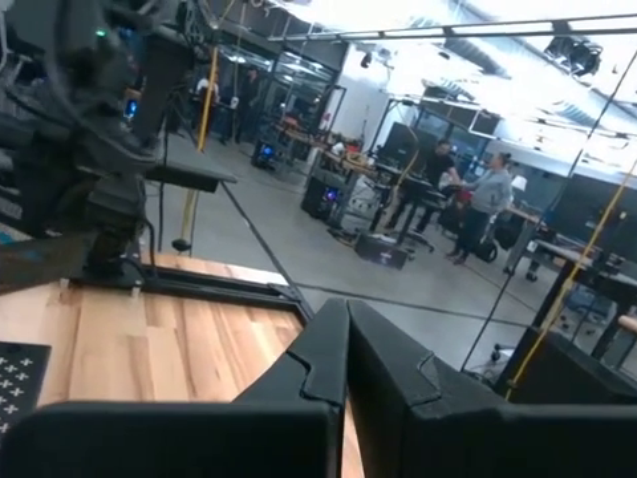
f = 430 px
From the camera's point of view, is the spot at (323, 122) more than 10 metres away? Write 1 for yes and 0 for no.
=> 0
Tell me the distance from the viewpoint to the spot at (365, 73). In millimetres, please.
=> 5303
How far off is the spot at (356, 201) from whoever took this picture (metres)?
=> 5.175
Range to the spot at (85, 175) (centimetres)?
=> 42.0
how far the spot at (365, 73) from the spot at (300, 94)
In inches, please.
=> 33.1
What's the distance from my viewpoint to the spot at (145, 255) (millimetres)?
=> 811
